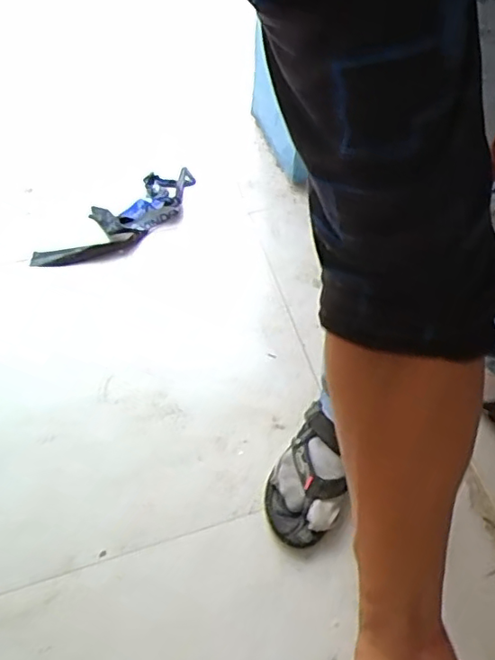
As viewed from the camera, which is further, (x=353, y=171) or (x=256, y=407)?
(x=256, y=407)

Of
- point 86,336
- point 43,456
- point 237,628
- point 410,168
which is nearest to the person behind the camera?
point 410,168

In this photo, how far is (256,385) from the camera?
1037 mm

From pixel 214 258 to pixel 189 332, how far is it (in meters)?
0.192

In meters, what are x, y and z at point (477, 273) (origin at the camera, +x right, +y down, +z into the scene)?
(0.118, -0.029, 0.297)

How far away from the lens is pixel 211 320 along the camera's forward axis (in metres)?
1.251

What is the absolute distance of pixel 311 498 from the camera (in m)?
0.874

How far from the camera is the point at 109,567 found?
0.862 metres

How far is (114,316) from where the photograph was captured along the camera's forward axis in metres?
1.132

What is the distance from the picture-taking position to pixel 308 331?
1.068m

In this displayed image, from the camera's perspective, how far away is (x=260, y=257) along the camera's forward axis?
1384mm

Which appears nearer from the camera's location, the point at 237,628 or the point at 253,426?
the point at 237,628

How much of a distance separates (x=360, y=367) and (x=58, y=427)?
75.6cm

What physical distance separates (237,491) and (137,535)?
15.3 cm

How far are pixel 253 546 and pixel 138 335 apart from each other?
45.4cm

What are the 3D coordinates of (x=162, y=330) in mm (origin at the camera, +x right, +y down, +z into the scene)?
(-164, -1, 1177)

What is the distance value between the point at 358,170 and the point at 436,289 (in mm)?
82

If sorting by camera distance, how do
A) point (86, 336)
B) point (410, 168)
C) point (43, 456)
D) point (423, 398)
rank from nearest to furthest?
point (410, 168) → point (423, 398) → point (43, 456) → point (86, 336)

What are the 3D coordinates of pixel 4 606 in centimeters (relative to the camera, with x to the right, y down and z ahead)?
(-31.5, 35.8, 82.9)

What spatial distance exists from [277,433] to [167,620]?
0.301 metres

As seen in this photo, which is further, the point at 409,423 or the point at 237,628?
the point at 237,628

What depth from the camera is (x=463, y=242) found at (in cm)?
28.1

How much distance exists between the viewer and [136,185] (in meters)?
2.116
